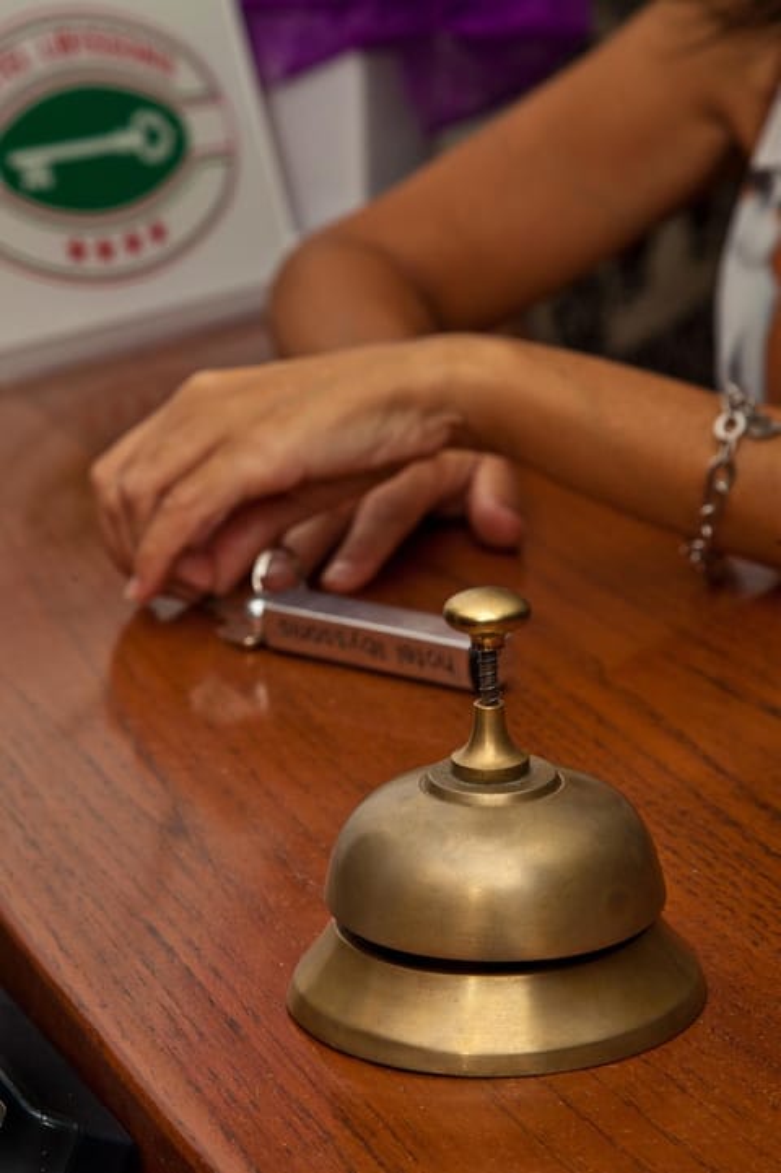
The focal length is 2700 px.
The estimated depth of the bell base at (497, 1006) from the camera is 23 inches.
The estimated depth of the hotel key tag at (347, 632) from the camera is 30 inches.
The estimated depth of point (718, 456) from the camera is 32 inches.
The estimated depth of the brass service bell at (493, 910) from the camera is 22 inches.
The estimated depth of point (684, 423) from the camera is 33 inches.
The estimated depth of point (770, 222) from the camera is 41 inches.
